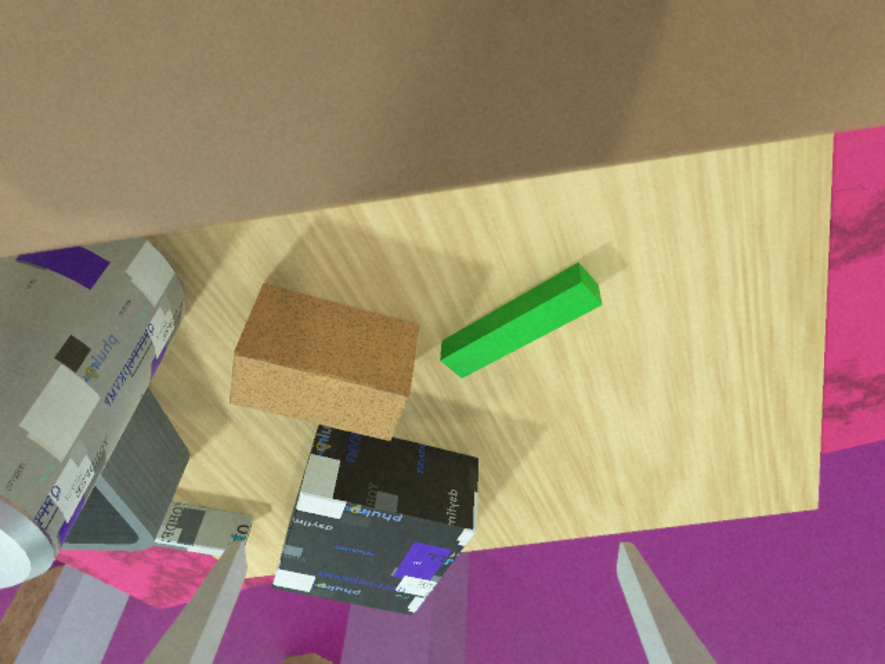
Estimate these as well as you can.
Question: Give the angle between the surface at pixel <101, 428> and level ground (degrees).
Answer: 90

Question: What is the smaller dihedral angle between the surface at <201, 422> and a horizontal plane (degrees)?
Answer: 0

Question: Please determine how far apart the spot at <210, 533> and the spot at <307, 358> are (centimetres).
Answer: 19.0

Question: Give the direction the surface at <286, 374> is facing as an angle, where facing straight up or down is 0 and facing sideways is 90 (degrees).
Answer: 1

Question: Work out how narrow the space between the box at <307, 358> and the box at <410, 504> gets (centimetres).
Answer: 4.7

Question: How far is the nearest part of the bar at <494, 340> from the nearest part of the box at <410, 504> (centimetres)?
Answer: 6.5

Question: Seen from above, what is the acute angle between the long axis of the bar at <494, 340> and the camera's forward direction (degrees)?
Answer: 45

